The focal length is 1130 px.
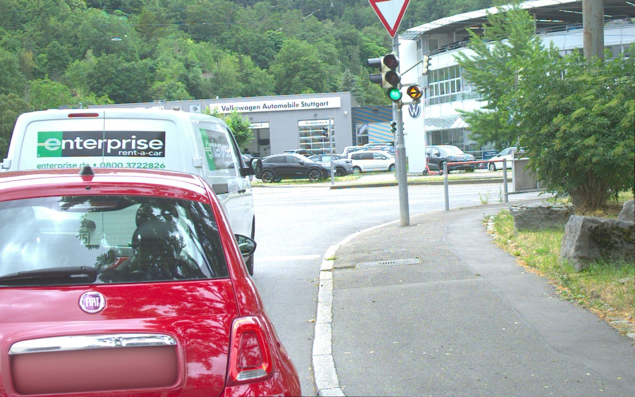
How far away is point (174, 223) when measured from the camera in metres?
4.14

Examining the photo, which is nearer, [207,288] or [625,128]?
[207,288]

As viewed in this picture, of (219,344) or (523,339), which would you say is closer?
(219,344)

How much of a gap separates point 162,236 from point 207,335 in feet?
1.35

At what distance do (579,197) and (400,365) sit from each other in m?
11.8

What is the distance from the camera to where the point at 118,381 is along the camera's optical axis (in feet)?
13.3

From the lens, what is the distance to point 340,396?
23.2 feet

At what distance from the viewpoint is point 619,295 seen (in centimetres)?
996

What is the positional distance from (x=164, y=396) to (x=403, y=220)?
18.5 meters

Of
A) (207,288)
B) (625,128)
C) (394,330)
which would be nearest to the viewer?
(207,288)

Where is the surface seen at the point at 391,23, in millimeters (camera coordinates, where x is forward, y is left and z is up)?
(19376, -1293, 2900)

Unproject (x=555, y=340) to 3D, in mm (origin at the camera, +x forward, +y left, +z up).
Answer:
(8513, -1804, -1088)

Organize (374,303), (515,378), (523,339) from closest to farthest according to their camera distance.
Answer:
(515,378) < (523,339) < (374,303)

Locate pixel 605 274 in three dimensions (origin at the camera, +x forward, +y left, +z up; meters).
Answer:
(10.78, -2.76, -0.75)

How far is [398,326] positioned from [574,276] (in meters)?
2.51

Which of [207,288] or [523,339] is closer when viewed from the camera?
[207,288]

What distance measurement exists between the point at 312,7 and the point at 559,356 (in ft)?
97.9

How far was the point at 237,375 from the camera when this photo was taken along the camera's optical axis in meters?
4.23

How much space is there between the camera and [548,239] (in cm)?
1457

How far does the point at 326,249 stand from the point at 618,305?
321 inches

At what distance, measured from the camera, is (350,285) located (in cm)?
1210

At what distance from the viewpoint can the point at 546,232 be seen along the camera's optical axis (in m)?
15.4

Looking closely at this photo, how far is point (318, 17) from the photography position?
36247 mm
